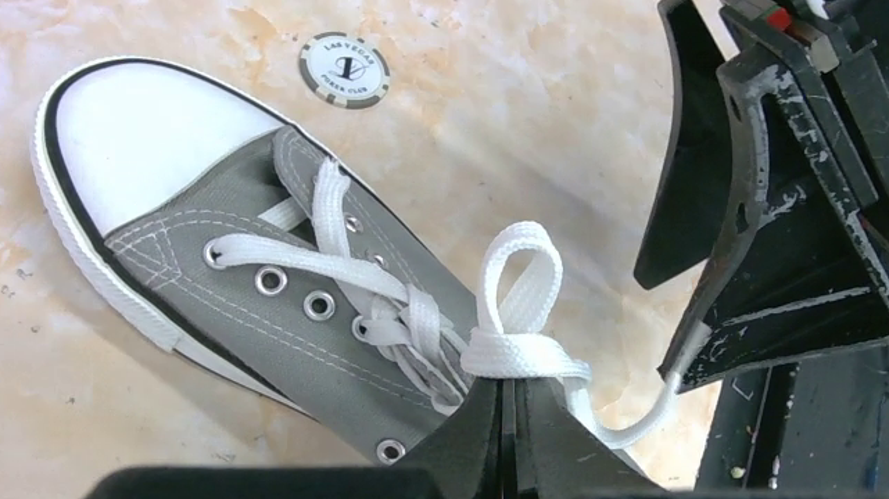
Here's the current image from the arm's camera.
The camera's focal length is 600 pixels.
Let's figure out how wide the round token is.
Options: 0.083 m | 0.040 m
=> 0.040 m
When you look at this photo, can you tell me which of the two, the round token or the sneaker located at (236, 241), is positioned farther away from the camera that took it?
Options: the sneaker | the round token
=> the round token
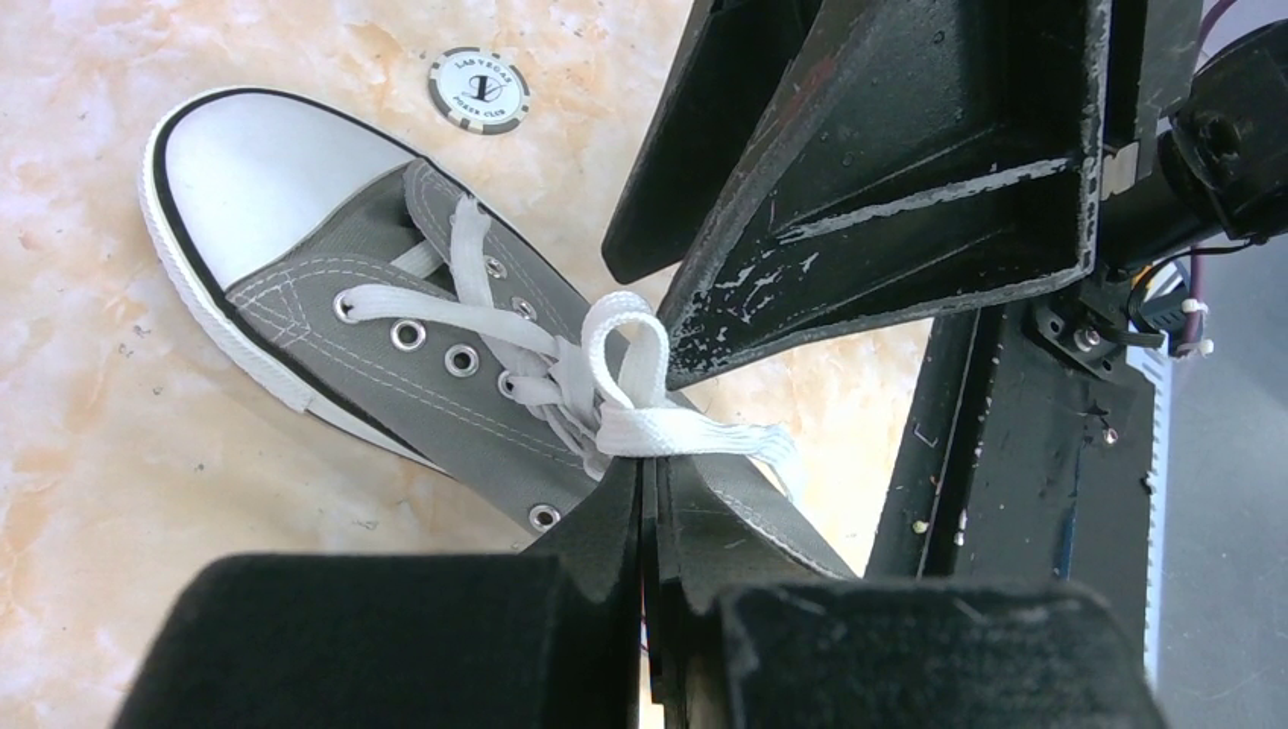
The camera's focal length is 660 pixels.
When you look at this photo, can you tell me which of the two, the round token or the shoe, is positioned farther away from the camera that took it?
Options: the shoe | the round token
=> the round token
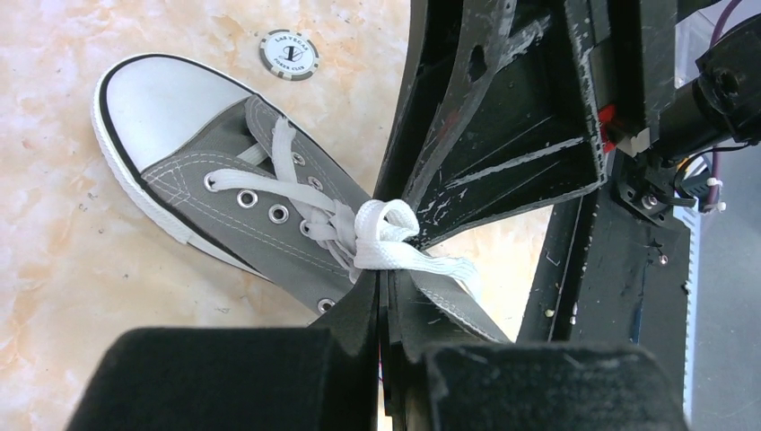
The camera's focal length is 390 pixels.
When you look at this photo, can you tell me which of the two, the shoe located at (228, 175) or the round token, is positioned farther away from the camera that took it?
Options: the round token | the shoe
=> the round token
